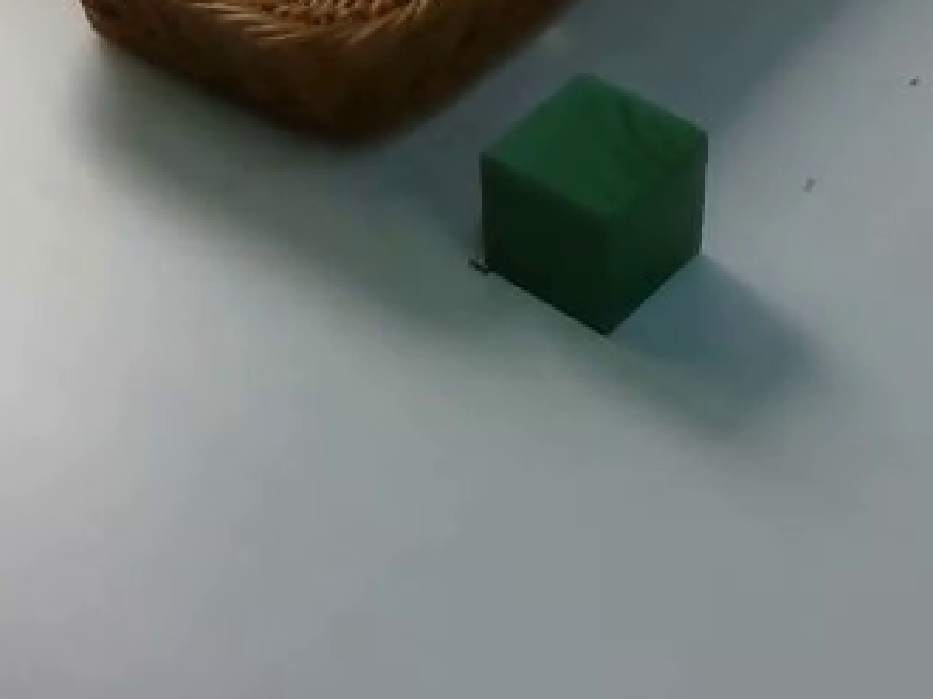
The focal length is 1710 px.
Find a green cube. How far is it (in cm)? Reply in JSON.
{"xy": [596, 176], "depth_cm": 50.6}
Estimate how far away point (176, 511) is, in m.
0.498
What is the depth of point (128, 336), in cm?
54.6
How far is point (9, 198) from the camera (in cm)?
59.4
